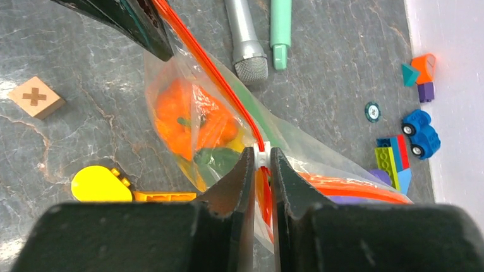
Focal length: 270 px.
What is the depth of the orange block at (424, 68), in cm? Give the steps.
True size ~ 5.6 cm
Edge pixels: (422, 56), (428, 81)
Apparent size = sqrt((428 - 422)**2 + (81 - 56)**2) = 26 px
Distance from the camera = focal length * true size / apparent size = 270 * 5.6 / 26 = 58.2 cm
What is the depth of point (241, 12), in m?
0.378
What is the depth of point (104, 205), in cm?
3.4
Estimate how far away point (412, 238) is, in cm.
3.1
